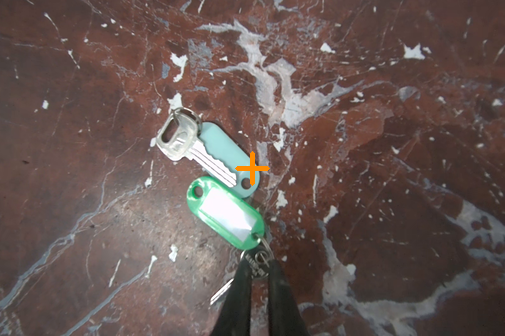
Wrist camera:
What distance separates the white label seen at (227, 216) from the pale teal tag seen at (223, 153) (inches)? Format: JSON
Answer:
{"estimate_in": 1.3}
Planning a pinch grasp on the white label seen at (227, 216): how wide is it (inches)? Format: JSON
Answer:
{"estimate_in": 0.5}
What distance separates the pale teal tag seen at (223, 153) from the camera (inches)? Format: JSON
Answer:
{"estimate_in": 4.8}
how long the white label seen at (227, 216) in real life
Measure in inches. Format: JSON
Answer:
{"estimate_in": 1.2}
